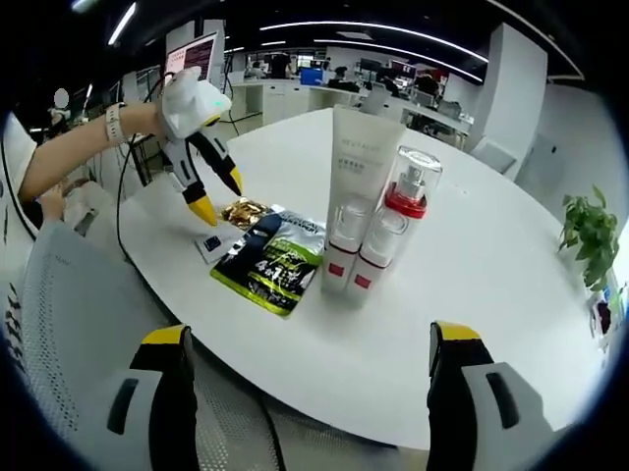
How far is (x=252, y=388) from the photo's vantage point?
0.523ft

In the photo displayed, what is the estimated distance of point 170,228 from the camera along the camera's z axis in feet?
0.964

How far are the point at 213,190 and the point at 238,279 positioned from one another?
0.718 ft

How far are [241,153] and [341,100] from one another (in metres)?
2.757

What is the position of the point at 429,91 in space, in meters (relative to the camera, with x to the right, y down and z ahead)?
(2.354, -2.883, 2.884)

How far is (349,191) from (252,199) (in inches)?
8.94

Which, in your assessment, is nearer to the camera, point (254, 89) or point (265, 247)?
point (265, 247)

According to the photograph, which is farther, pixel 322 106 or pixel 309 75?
pixel 322 106

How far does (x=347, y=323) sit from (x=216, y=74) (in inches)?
155.48

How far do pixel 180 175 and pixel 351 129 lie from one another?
0.660 feet

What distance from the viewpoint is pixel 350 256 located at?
0.597 ft

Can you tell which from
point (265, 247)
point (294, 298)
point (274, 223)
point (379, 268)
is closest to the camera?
point (379, 268)

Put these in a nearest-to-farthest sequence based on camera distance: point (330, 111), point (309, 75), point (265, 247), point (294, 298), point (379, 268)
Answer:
1. point (379, 268)
2. point (294, 298)
3. point (265, 247)
4. point (330, 111)
5. point (309, 75)

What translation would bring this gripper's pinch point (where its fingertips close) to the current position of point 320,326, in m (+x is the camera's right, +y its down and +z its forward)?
(-0.001, 0.042, 0.081)

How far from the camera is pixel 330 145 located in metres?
0.570

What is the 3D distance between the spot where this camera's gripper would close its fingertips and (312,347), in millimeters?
88

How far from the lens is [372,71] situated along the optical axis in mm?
3338

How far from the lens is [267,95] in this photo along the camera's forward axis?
2383 millimetres

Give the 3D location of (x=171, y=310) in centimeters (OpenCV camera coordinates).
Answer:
(-17.1, 9.1, 20.0)

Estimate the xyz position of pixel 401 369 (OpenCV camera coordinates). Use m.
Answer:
(0.096, 0.142, 0.173)

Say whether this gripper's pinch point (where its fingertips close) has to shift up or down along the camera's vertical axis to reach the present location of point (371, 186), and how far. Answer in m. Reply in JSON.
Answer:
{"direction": "up", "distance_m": 0.098}

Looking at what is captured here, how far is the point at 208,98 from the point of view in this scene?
16.6 centimetres

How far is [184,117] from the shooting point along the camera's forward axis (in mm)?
162

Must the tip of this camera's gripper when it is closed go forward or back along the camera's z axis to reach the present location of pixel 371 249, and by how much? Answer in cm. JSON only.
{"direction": "forward", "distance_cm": 3.7}

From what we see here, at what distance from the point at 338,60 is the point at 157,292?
537.1 cm

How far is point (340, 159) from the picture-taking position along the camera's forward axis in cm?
16.9

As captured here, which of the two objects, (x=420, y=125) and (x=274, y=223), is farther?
(x=420, y=125)
